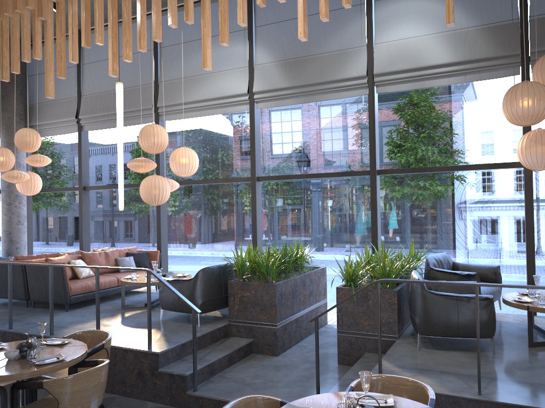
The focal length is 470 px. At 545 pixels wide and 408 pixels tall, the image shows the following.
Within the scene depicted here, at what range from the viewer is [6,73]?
676 cm

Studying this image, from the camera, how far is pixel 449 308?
4637mm

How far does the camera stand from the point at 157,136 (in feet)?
24.1

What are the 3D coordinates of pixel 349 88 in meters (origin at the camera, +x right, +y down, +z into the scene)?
(1.19, -1.79, 7.32)

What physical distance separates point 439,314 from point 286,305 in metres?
2.07

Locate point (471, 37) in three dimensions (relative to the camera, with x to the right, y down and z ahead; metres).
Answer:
(2.76, -2.31, 6.54)

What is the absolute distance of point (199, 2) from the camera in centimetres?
861

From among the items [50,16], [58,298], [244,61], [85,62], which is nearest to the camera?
[50,16]

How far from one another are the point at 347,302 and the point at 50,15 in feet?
17.7

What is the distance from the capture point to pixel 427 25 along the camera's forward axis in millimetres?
6822

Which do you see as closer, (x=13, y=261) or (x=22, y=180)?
(x=13, y=261)

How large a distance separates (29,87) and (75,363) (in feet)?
28.3

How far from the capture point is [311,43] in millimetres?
7625

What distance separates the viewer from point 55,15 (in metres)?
9.21

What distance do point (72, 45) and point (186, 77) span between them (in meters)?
2.80

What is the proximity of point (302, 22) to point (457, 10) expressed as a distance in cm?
318

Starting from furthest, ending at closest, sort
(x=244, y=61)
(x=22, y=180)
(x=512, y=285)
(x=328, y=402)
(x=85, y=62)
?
(x=85, y=62) > (x=22, y=180) > (x=244, y=61) > (x=512, y=285) > (x=328, y=402)

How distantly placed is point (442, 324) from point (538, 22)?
4293 mm

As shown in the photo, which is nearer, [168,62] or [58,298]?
[58,298]

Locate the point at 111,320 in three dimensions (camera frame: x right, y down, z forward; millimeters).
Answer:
(-2180, 1582, 6390)

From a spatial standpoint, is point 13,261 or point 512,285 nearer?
point 512,285

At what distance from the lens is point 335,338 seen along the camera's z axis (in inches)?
260

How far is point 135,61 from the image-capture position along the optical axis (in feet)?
30.4
